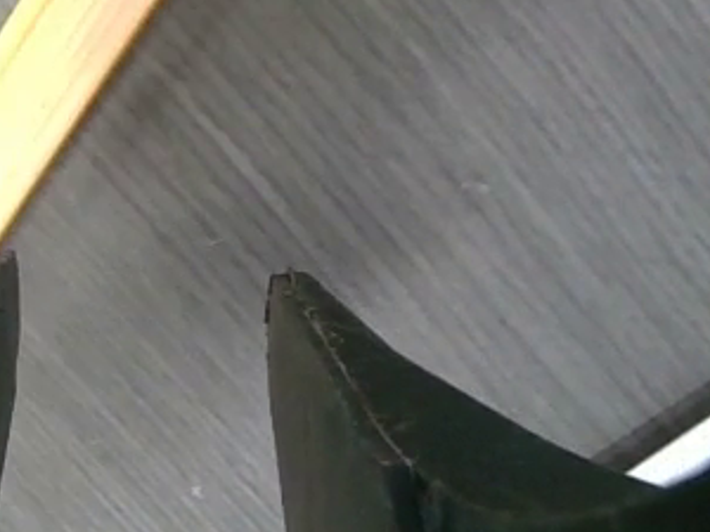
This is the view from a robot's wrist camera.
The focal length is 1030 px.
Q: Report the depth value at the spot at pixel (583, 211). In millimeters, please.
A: It's 192 mm away.
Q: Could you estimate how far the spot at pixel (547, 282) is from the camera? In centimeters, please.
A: About 19.7 cm from the camera.
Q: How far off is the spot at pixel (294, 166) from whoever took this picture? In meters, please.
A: I'd estimate 0.186 m.
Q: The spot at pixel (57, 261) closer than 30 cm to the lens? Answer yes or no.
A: Yes.
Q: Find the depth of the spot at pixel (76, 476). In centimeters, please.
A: Depth: 20.6 cm.
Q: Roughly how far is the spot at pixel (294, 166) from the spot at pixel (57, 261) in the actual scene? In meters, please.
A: It comes to 0.048 m.
